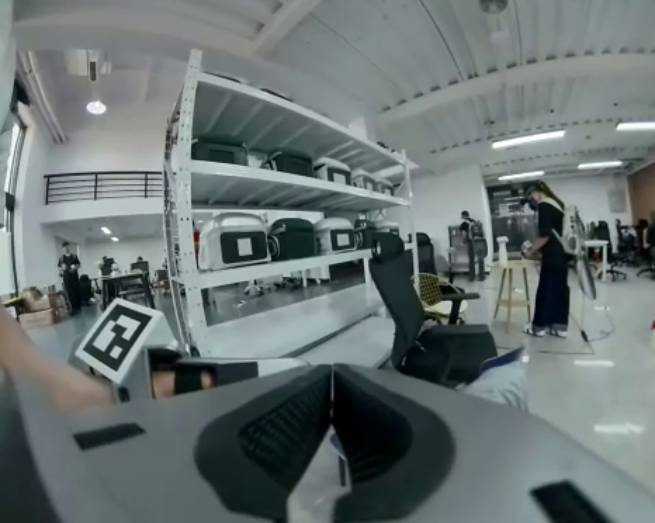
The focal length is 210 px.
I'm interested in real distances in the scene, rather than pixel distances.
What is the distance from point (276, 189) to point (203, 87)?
611 mm

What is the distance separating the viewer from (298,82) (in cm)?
172.0

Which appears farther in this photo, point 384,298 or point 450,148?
point 450,148

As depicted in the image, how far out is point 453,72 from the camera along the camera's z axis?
5.433 ft

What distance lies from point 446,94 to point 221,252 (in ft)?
9.65

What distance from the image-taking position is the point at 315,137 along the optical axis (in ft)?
4.41

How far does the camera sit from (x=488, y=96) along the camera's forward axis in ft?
6.28

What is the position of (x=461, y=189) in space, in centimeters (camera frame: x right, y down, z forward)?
(312.2, -168.7, 429.2)

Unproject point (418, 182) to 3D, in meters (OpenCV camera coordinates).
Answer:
(2.262, -1.990, 4.865)

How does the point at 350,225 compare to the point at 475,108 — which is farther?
the point at 475,108

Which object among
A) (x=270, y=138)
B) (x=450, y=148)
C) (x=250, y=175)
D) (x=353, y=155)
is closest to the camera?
(x=250, y=175)

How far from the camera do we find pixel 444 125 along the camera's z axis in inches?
110.86

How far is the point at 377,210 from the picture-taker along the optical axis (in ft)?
7.45

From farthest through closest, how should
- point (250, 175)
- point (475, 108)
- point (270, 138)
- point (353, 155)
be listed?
point (475, 108) > point (353, 155) > point (270, 138) > point (250, 175)

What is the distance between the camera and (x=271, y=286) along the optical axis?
4.74 metres

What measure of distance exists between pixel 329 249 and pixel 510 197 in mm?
5405

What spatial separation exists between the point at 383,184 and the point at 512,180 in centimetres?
464.9

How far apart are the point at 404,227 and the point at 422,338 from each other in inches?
169.22

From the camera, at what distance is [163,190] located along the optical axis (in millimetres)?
1030

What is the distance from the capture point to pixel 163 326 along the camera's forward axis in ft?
0.49

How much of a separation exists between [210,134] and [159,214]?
19.670ft

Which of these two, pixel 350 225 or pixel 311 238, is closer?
pixel 311 238

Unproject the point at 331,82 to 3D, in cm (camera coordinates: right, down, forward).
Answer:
(2.4, -199.0, 193.9)
